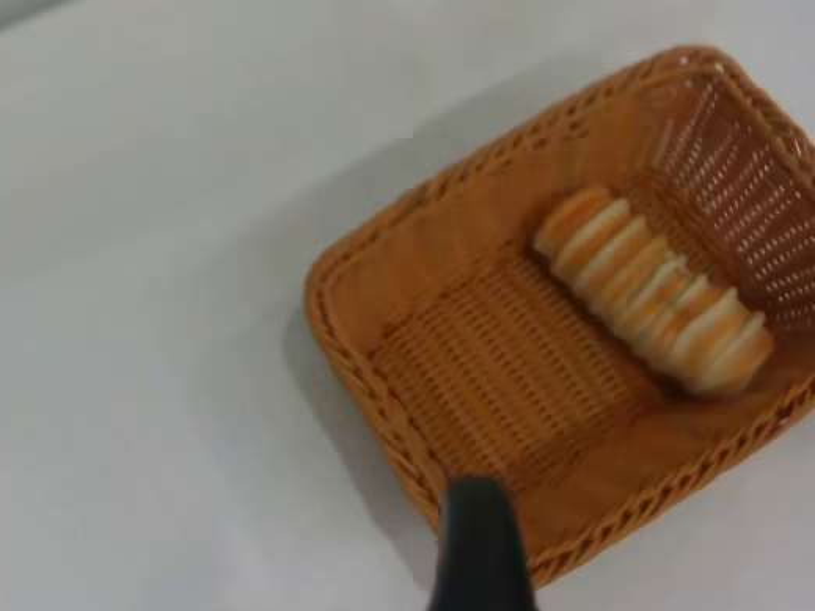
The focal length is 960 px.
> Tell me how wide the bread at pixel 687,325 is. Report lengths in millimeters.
approximately 58mm
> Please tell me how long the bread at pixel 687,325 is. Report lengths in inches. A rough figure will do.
approximately 6in
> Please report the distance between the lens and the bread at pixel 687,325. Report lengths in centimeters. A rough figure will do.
approximately 55cm
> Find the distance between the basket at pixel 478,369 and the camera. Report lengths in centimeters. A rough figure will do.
approximately 58cm
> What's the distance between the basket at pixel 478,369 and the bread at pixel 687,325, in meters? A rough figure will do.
approximately 0.12m
